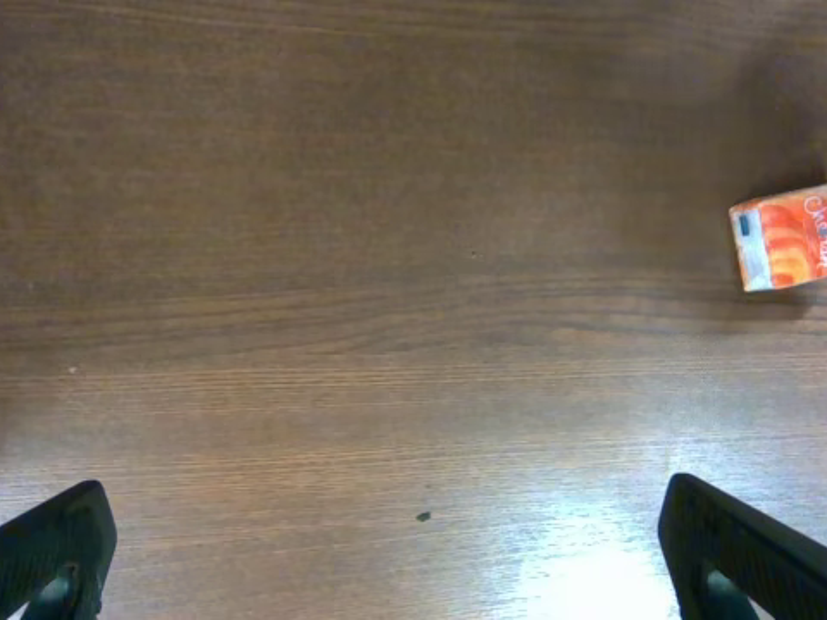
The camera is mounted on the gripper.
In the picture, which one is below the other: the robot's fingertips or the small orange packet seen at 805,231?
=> the robot's fingertips
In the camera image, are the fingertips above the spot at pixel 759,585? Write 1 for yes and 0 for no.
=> 1
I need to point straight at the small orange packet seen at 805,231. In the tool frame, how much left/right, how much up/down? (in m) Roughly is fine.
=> right by 0.24 / down by 0.03
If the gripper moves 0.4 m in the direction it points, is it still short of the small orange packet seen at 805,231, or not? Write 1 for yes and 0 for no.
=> 0
